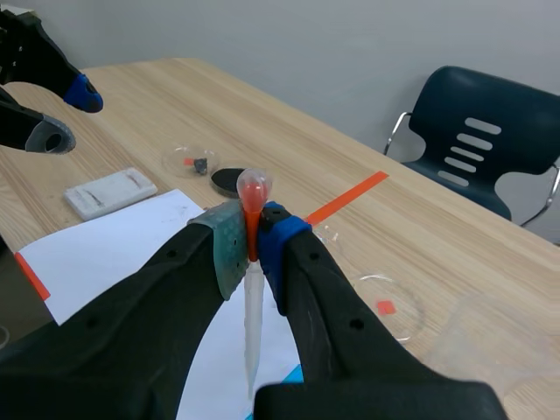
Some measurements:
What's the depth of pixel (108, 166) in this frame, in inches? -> I'd estimate 20.5 in.
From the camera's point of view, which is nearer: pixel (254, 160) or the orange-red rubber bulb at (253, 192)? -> Going with the orange-red rubber bulb at (253, 192).
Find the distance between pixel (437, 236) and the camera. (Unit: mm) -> Estimated at 525 mm.
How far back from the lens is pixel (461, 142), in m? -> Roughly 1.162 m.
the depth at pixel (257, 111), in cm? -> Somewhere near 75.3 cm.
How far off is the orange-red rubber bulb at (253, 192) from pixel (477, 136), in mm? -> That's roughly 1223 mm.
